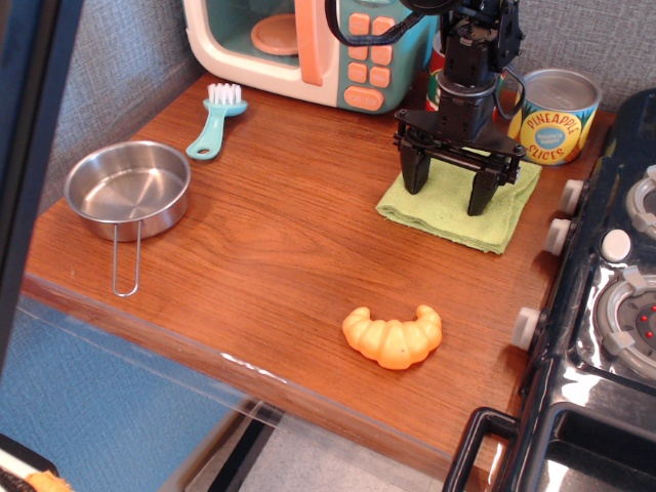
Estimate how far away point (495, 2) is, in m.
0.367
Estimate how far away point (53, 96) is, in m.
0.156
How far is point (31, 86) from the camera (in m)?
0.150
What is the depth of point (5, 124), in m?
0.148
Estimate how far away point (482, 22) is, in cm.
36.6
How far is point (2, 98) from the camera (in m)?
0.145
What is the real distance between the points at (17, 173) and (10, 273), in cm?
2.7
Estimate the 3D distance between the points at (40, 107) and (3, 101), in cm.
1.0
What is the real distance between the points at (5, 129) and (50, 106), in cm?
1.3
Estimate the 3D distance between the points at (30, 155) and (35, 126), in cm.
0.7
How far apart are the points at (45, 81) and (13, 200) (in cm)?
3.1
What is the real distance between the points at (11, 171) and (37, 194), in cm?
1.0
